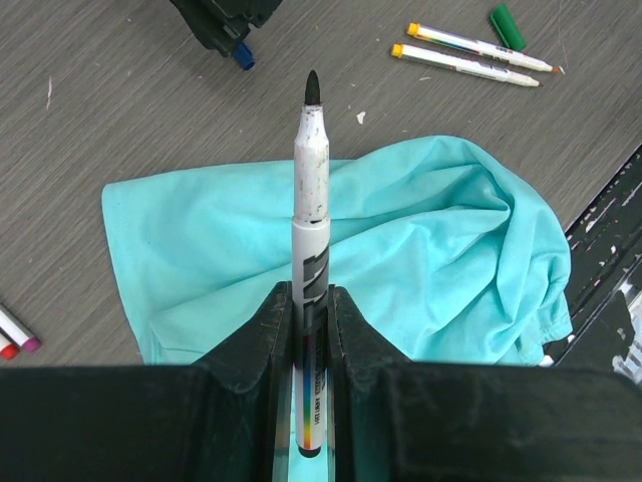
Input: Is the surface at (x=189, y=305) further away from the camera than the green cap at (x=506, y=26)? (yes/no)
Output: no
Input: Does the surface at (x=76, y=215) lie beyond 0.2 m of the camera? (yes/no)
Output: yes
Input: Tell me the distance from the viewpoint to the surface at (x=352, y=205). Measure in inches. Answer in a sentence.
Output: The distance between the lens and the surface at (x=352, y=205) is 12.8 in.
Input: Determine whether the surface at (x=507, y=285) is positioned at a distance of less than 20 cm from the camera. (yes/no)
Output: no
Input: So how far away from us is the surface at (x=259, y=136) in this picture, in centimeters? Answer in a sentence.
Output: The surface at (x=259, y=136) is at a depth of 34.1 cm.
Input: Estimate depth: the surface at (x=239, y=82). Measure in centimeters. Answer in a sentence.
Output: In this image, the depth of the surface at (x=239, y=82) is roughly 34.2 cm.
